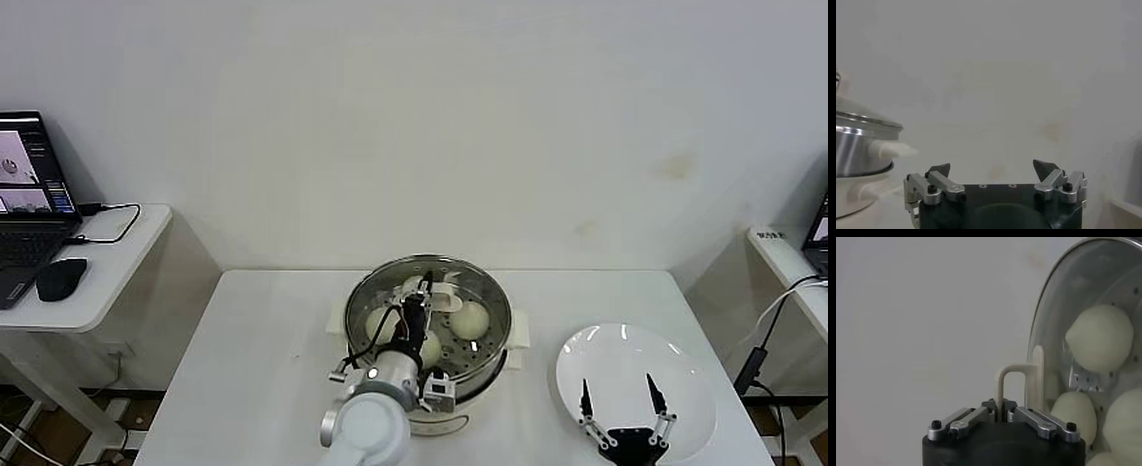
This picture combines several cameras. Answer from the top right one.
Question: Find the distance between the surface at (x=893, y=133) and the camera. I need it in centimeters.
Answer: 34.2 cm

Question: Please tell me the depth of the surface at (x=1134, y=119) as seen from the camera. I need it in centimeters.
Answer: 74.1 cm

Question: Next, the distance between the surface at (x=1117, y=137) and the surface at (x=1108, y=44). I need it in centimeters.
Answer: 33.5 cm

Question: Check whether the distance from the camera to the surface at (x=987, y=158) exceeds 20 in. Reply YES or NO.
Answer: YES

